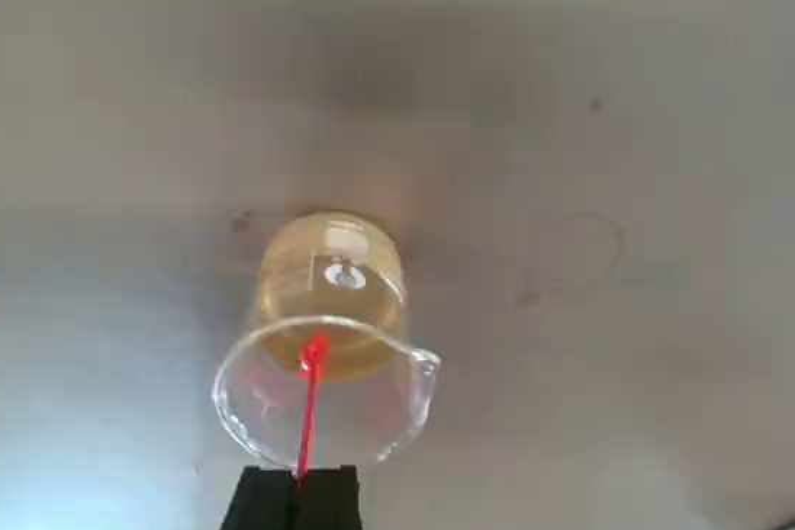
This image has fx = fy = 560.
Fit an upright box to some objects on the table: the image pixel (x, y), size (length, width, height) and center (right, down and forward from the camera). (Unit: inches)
- clear glass beaker: [334, 276]; [2.9, 2.9, 3.6]; [-1.1, 1.1, 9.5] in

